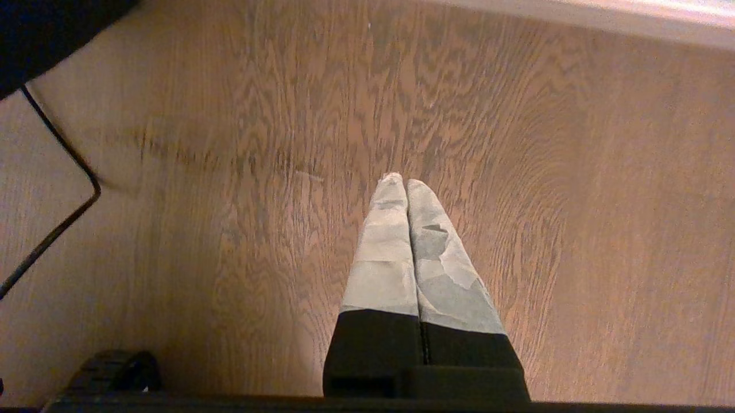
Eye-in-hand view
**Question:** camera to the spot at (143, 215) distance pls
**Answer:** About 53.3 cm

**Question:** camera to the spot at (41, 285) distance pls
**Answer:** About 53.9 cm

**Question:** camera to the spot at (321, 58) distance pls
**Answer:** About 51.7 cm

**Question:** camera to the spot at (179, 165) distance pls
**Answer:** About 52.6 cm

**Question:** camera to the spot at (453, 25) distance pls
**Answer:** About 51.6 cm

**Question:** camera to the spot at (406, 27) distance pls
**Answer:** About 51.5 cm

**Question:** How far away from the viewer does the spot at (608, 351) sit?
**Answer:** About 55.7 cm

